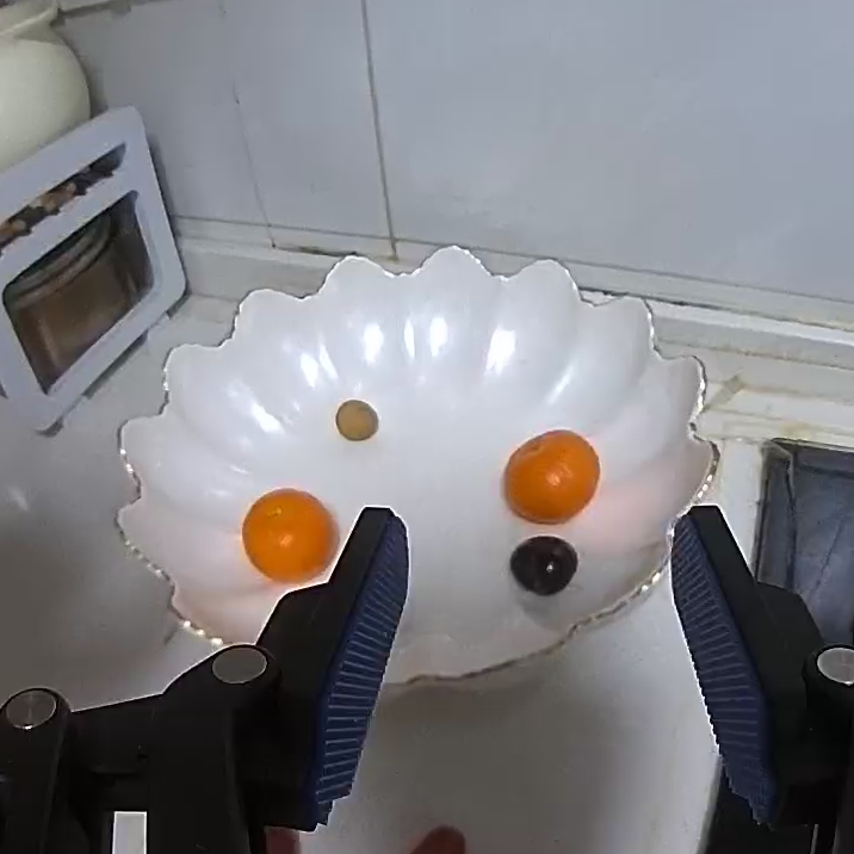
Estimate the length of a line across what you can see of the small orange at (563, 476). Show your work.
True size: about 4.5 cm
Endpoints: (505, 476), (599, 476)
Size in the image = 599 - 505 = 94 px
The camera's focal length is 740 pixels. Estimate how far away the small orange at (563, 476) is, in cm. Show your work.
Depth = focal length * true size / size in the image = 740 * 4.5 / 94 = 35.4 cm
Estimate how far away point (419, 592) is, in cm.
32.4
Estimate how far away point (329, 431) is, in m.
0.41
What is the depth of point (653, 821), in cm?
23.5
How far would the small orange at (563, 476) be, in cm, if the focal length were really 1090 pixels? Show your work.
Depth = focal length * true size / size in the image = 1090 * 4.5 / 94 = 52.2 cm
